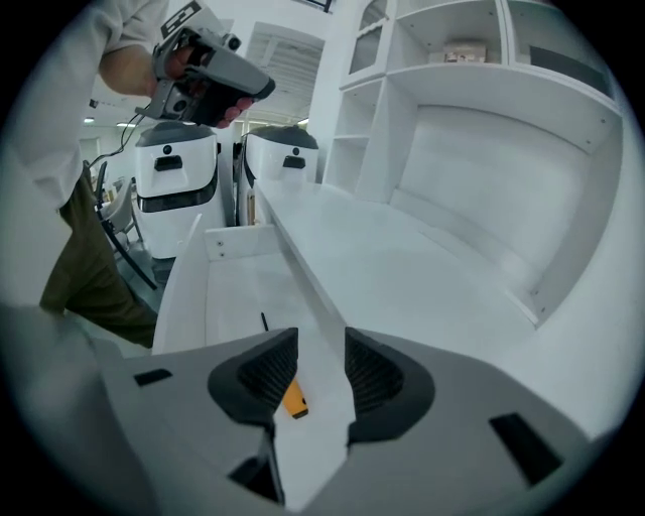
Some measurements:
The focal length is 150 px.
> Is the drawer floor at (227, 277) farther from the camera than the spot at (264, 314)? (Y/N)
Y
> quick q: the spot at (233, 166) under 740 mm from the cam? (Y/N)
N
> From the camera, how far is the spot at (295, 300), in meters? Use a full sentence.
The range from the camera to the spot at (295, 300) is 0.289 m.
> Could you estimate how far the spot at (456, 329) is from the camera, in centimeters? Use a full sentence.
In camera coordinates, the spot at (456, 329) has a depth of 14.0 cm.
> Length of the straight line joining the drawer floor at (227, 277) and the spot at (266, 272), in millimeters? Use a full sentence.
A string stretched from the drawer floor at (227, 277) to the spot at (266, 272) would measure 88 mm.
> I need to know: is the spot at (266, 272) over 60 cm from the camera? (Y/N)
N
